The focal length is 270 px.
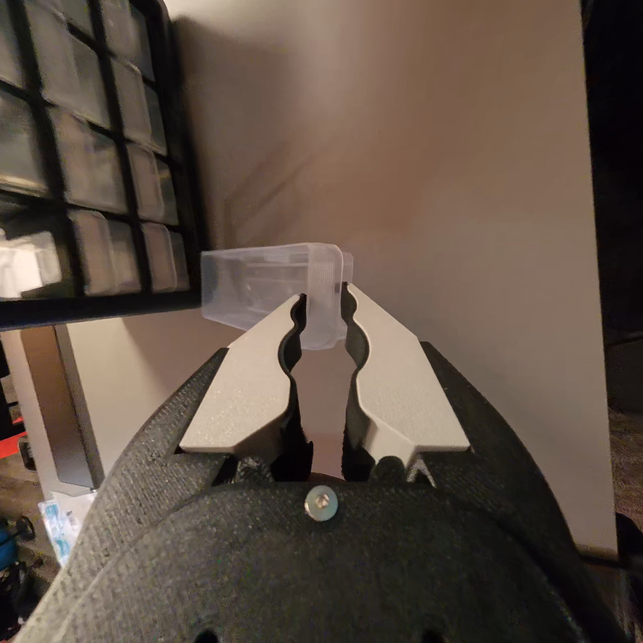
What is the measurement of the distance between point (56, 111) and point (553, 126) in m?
0.30

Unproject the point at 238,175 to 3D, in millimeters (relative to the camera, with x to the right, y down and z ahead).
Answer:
(-75, -132, 244)

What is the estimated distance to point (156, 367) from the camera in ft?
1.05

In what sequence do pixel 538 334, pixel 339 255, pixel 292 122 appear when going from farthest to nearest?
pixel 292 122 → pixel 538 334 → pixel 339 255

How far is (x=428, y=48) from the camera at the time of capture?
0.585 ft

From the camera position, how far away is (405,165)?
194 millimetres

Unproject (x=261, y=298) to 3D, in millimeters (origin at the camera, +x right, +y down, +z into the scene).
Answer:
(-47, -18, 208)

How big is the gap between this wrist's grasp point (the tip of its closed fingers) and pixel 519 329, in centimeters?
13.9

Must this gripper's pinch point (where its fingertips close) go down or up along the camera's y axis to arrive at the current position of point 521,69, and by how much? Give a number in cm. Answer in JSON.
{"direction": "up", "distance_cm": 13.6}

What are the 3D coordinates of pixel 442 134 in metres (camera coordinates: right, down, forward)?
(0.082, -0.127, 0.183)

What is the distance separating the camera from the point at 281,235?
23.7 centimetres

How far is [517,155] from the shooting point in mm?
170

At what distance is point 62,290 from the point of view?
0.576 ft

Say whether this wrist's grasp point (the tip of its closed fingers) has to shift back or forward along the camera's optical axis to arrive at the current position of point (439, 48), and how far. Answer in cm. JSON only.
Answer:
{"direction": "forward", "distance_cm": 2.4}

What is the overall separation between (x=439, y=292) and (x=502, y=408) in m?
0.10

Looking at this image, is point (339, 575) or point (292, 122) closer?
point (339, 575)

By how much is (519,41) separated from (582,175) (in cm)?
8.9

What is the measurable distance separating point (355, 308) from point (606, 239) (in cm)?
26.8

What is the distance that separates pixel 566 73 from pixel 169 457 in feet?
0.87

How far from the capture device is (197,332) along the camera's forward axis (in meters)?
0.29

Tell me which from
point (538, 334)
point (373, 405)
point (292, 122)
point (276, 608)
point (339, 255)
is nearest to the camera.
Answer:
point (276, 608)

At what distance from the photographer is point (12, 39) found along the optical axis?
15.4cm

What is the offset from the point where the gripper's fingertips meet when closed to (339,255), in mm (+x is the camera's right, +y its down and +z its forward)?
(11, -23, 7)

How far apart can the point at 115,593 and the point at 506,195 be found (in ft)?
0.78

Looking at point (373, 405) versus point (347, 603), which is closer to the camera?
point (347, 603)

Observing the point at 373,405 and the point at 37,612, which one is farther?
the point at 373,405

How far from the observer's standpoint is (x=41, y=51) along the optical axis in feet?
0.53
